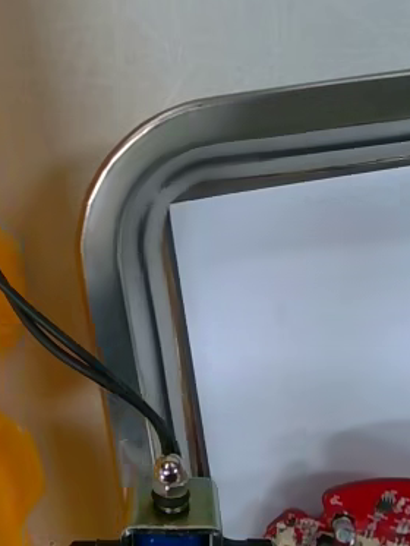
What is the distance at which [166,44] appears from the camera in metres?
0.169

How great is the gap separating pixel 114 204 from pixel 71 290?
4.5 centimetres

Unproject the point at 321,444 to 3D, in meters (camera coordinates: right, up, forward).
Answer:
(0.040, -0.058, 0.197)

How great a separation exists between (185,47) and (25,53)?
0.153 ft

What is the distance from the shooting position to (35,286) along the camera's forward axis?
18.0 cm

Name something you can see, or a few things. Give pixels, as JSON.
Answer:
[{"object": "black cable", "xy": [28, 315]}]

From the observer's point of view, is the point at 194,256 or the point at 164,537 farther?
the point at 194,256

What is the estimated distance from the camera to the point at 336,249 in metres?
0.184

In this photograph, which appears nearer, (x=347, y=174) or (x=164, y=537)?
(x=164, y=537)

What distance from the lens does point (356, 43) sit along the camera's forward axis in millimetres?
173

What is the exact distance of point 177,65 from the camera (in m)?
0.170

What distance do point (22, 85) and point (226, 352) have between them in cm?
10.3

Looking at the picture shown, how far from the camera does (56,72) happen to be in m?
0.168

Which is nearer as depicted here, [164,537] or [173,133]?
[164,537]

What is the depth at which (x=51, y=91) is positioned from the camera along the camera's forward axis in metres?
0.169

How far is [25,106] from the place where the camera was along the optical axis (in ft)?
0.555

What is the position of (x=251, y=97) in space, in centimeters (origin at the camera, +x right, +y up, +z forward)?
(1.1, 4.4, 14.5)
